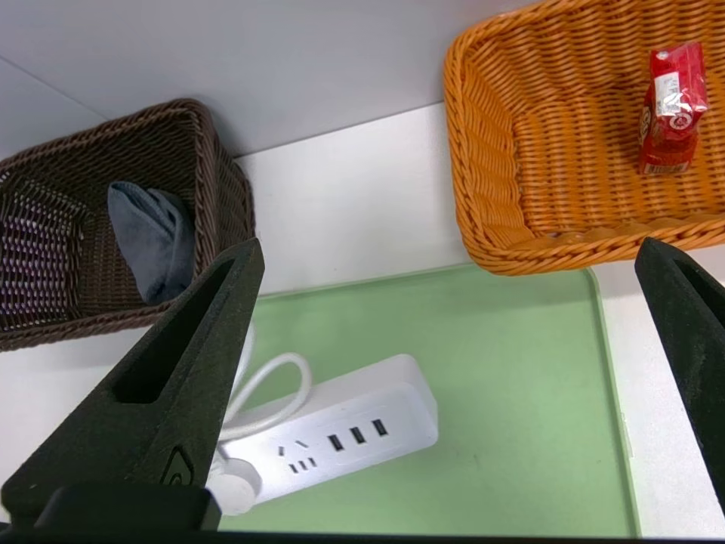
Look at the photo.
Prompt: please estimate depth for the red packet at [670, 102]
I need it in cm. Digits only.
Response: 27.7

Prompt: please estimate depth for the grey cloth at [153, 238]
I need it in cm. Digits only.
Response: 48.8

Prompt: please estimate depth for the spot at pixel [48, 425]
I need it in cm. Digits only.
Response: 57.7

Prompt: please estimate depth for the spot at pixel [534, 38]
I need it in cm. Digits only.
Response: 36.3

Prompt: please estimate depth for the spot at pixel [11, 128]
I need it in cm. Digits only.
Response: 49.5

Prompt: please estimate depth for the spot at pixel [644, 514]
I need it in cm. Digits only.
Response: 31.7

